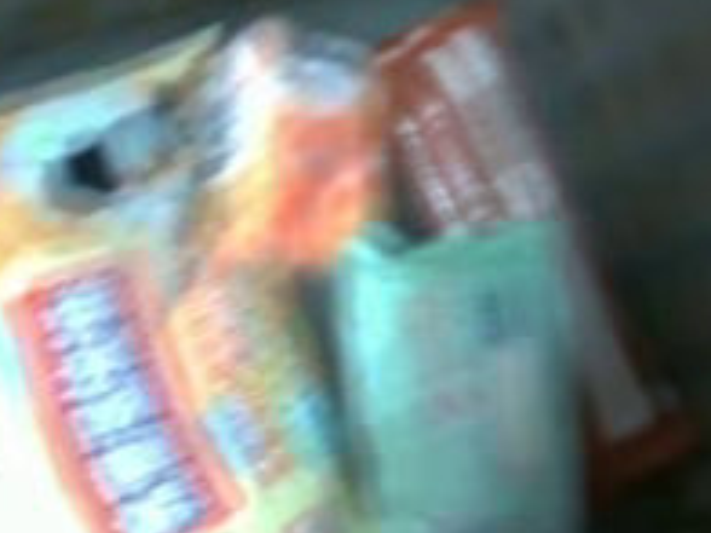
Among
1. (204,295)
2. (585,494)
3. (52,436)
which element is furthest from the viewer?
(585,494)

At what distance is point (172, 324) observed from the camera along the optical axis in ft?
1.181

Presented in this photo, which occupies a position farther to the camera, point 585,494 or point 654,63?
point 585,494

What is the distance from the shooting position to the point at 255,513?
0.353 meters

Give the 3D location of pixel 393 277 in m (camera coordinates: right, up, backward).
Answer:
(0.012, -0.003, -0.376)

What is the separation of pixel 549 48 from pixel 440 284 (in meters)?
0.096

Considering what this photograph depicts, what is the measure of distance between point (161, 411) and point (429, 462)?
0.085 meters

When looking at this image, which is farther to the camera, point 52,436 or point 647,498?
point 647,498

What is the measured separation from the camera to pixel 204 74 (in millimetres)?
381

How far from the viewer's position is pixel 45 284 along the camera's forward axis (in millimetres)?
342

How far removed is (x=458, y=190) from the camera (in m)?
0.410

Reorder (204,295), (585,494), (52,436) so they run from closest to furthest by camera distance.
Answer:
(52,436) → (204,295) → (585,494)

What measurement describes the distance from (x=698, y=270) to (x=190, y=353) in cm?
16.4

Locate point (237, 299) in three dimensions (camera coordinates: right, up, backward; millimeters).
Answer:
(-37, -10, -372)

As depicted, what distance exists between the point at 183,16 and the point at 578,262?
16.0 cm

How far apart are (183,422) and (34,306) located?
0.055m

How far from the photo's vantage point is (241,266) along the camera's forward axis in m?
0.373

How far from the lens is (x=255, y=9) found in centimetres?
40.5

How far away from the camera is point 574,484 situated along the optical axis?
1.288 ft

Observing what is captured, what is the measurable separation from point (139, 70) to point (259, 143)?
0.047 metres

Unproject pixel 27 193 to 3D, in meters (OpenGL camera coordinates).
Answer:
(-0.096, 0.022, -0.347)

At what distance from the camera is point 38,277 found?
1.121 ft
